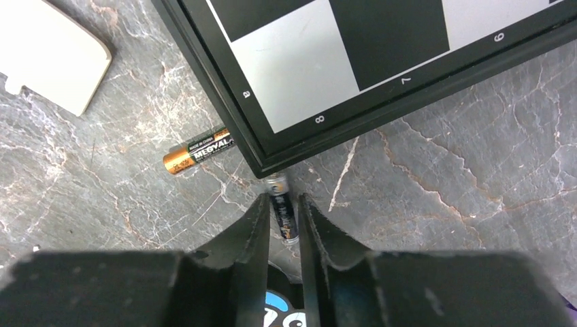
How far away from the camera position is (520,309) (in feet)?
0.098

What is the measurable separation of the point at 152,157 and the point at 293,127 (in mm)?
70

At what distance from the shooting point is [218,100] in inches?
4.18

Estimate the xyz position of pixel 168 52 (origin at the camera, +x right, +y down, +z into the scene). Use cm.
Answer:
(-4.8, -4.5, 11.7)

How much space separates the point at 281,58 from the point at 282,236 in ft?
0.325

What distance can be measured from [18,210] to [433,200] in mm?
215

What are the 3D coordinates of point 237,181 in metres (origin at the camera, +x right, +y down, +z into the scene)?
(-0.025, 0.009, 0.147)

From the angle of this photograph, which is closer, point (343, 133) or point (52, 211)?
point (343, 133)

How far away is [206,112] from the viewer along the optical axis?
13.0cm

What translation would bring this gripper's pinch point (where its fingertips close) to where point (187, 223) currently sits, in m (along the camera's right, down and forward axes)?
(-0.051, 0.014, 0.006)

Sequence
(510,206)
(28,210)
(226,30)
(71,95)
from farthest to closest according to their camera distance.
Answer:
1. (510,206)
2. (28,210)
3. (71,95)
4. (226,30)

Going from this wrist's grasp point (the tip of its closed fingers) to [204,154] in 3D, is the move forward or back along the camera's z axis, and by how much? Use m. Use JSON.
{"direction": "back", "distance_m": 0.021}

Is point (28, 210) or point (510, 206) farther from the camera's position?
point (510, 206)

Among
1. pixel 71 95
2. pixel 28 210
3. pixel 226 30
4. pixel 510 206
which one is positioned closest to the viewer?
pixel 226 30

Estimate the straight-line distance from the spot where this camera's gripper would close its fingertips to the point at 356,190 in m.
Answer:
0.039

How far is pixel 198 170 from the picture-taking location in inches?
5.60

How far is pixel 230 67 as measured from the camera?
103mm

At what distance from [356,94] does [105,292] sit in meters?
0.100

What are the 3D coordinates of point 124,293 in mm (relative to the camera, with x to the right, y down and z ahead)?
(-17, 14, 31)

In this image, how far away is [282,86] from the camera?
107 millimetres

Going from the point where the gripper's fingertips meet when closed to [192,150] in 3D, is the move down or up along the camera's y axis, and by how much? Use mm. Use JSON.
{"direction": "up", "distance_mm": 23}

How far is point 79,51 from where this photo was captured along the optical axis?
0.365 feet

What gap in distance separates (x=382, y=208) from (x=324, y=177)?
0.131ft

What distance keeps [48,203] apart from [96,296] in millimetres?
148

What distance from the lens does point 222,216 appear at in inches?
6.13

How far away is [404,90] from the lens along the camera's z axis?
112 millimetres

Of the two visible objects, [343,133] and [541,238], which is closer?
[343,133]
